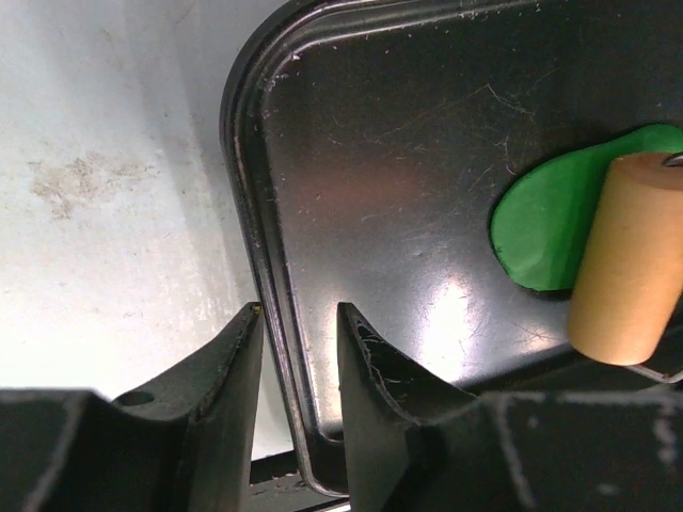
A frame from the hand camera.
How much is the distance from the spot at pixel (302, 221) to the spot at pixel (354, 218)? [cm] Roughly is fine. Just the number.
2

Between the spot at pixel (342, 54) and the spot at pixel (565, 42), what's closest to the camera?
spot at pixel (342, 54)

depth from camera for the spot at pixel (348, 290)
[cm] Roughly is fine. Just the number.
21

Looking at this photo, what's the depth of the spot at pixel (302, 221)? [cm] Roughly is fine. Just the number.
18

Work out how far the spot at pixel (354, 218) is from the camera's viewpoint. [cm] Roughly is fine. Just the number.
19

